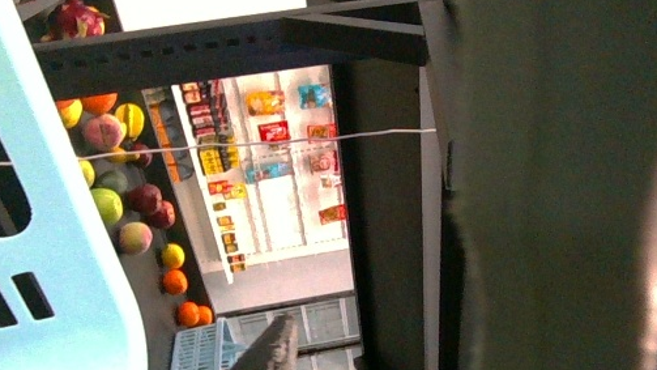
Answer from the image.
jaw tip to the pale blue basket near x=72, y=365 distance (inches) ... 7.5
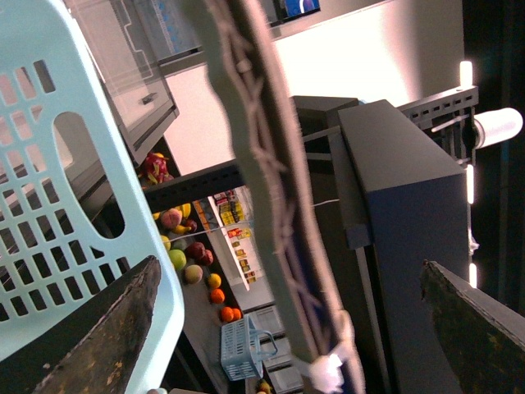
jaw tip to the pale blue basket near x=41, y=34 distance (inches) ... 10.9
